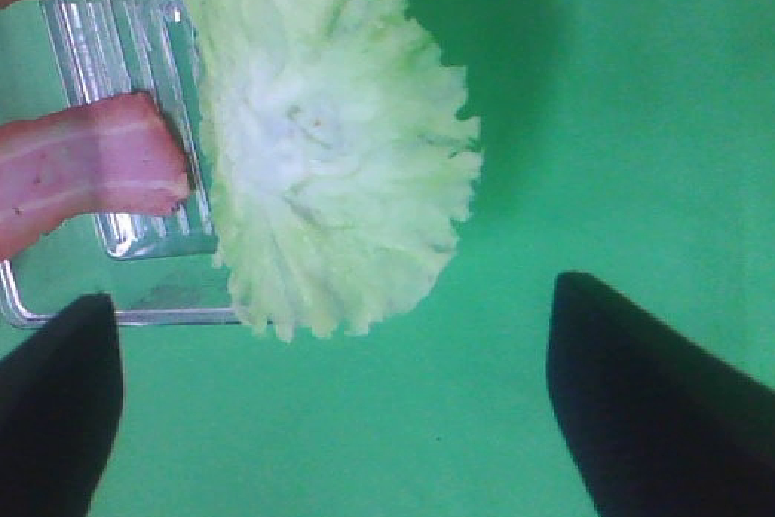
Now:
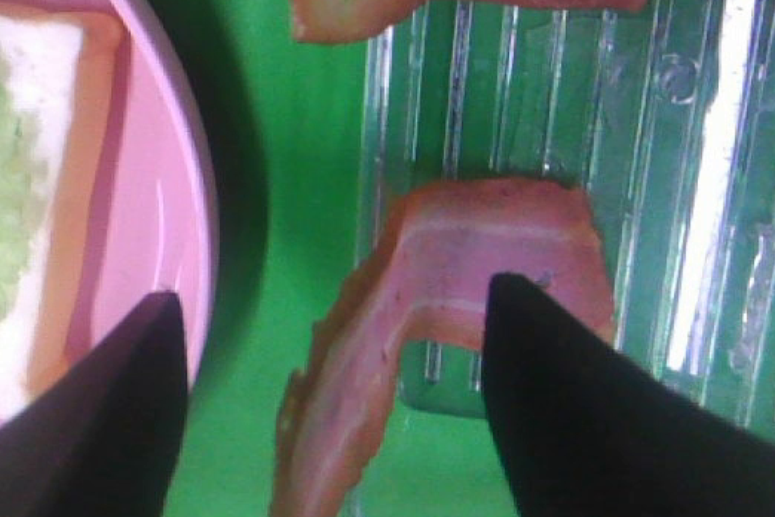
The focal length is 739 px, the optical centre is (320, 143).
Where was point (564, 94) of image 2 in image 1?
[125, 36]
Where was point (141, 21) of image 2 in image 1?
out of view
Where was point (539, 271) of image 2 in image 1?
[139, 149]
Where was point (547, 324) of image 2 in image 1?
on the gripper
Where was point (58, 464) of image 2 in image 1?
on the gripper
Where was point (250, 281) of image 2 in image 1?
hidden
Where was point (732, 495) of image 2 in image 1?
on the gripper
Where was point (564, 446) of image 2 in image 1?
on the gripper
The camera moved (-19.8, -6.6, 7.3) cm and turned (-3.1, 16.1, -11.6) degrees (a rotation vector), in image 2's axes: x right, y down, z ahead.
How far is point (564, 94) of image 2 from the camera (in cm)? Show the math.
In image 1: (125, 36)
Lens distortion: small
With the camera's turn undone = (125, 36) rotated by (3.1, -16.1, 11.6) degrees = (-89, -86)
Shift in x = -89 − 564 = -653 px
Pixels from centre = -89 − 320 = -409 px
Depth = (focal length × move right − pixels from centre × move ahead) / shift = (739 × (-19.8) − (-409) × 7.3) / (-653) = (-14632.2 − (-2985.7)) / (-653) = -11646.5 / (-653) = 17.8 cm
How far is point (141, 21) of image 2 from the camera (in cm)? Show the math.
In image 1: out of view, so can't triangulate
Depth ≈ 15.8 cm
